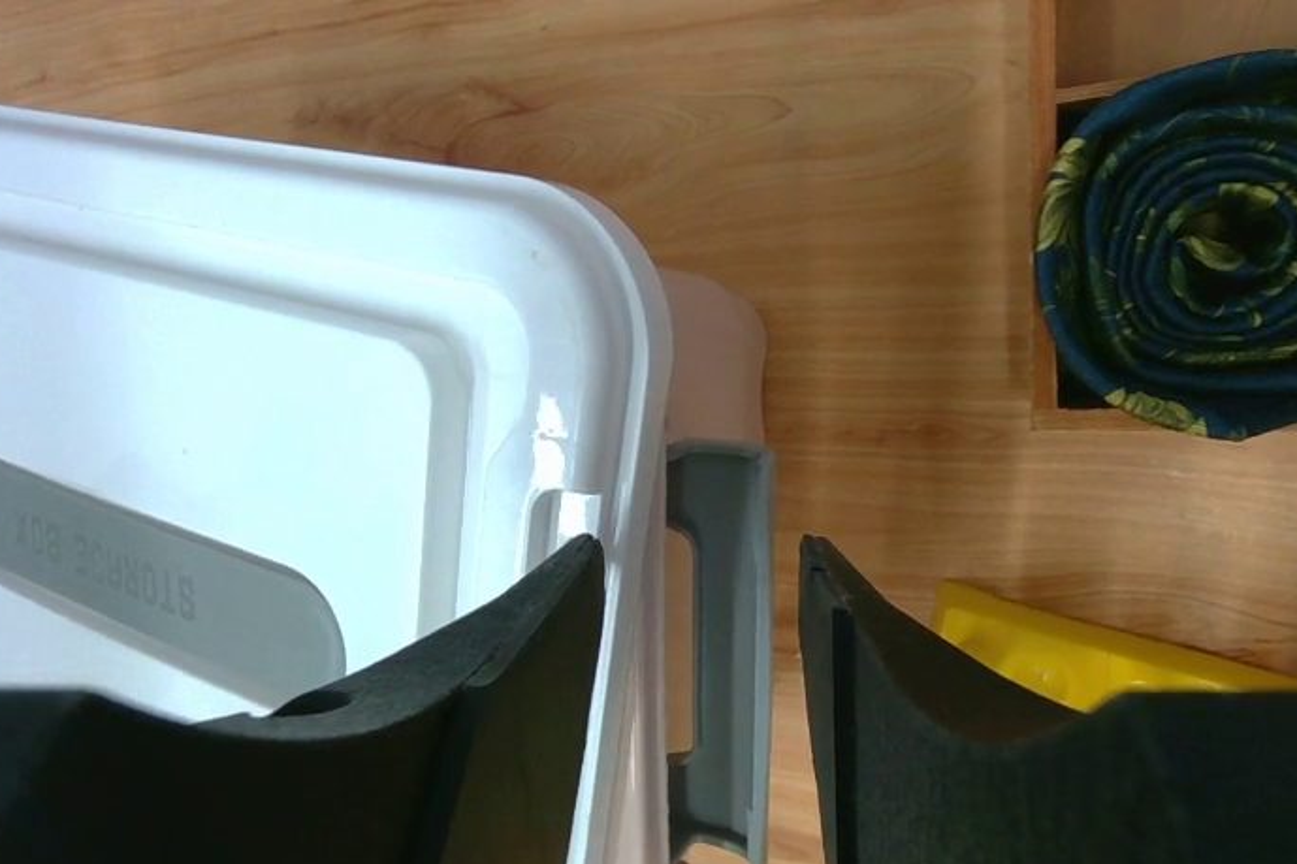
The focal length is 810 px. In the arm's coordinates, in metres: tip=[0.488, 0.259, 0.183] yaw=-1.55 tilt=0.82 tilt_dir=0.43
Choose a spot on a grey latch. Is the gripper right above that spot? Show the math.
Grey latch: at (720, 471)
Spot straight below the gripper: (763, 518)
Gap right in the picture ≈ -0.012 m
Gap up in the picture ≈ 0.010 m
Picture right, in the arm's axes = (cos(yaw), sin(yaw)) = (cos(-1.55), sin(-1.55)) = (0.021, -1.000)
Picture up, in the arm's axes = (-sin(yaw), cos(yaw)) = (1.000, 0.021)
Move = gap right * picture right + gap up * picture up = -0.012 * (0.021, -1.000) + 0.010 * (1.000, 0.021) = (0.010, 0.012) m
Goal = tip + move = (0.488, 0.259) + (0.010, 0.012) = (0.498, 0.271) m
Distance to move = sqrt(0.010^2 + 0.012^2) = 0.016 m
Lined up (within 0.02 m)? 0.016 < 0.02, so yes
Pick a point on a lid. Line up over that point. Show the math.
Lid: at (304, 356)
Spot straight below the gripper: (763, 518)
Gap right in the picture ≈ -0.088 m
Gap up in the picture ≈ 0.036 m
Picture right, in the arm's axes = (cos(yaw), sin(yaw)) = (cos(-1.55), sin(-1.55)) = (0.021, -1.000)
Picture up, in the arm's axes = (-sin(yaw), cos(yaw)) = (1.000, 0.021)
Move = gap right * picture right + gap up * picture up = -0.088 * (0.021, -1.000) + 0.036 * (1.000, 0.021) = (0.034, 0.089) m
Goal = tip + move = (0.488, 0.259) + (0.034, 0.089) = (0.522, 0.348) m
Distance to move = sqrt(0.034^2 + 0.089^2) = 0.095 m
Lined up already (within 0.02 m)? 0.095 >= 0.02, so no
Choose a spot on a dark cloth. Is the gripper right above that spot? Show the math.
Dark cloth: at (1241, 211)
Spot straight below the gripper: (763, 518)
Gap right in the picture ≈ 0.099 m
Gap up in the picture ≈ 0.072 m
Picture right, in the arm's axes = (cos(yaw), sin(yaw)) = (cos(-1.55), sin(-1.55)) = (0.021, -1.000)
Picture up, in the arm's axes = (-sin(yaw), cos(yaw)) = (1.000, 0.021)
Move = gap right * picture right + gap up * picture up = 0.099 * (0.021, -1.000) + 0.072 * (1.000, 0.021) = (0.074, -0.097) m
Goal = tip + move = (0.488, 0.259) + (0.074, -0.097) = (0.562, 0.162) m
Distance to move = sqrt(0.074^2 + (-0.097)^2) = 0.122 m
Lined up (within 0.02 m)? 0.122 >= 0.02, so no
